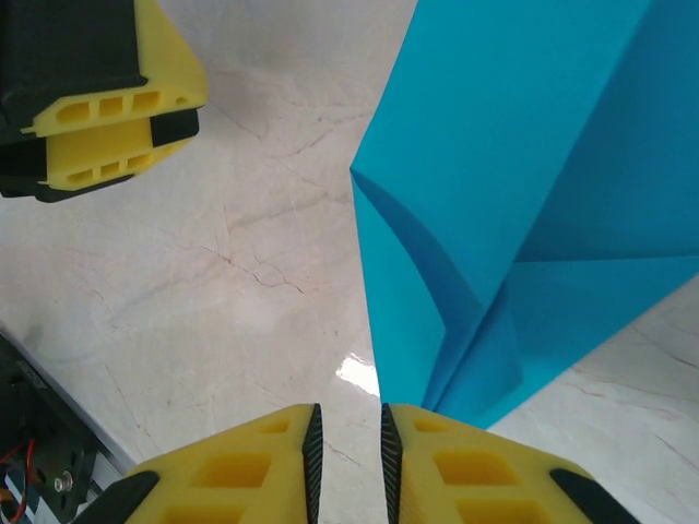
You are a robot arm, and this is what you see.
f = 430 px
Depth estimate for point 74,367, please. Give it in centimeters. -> 31.9 centimeters
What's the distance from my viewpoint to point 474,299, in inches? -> 6.2 inches
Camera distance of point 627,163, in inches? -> 5.4 inches
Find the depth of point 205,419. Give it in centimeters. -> 24.1 centimeters
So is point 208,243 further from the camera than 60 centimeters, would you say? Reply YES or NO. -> NO
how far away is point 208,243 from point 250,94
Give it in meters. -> 0.085 meters
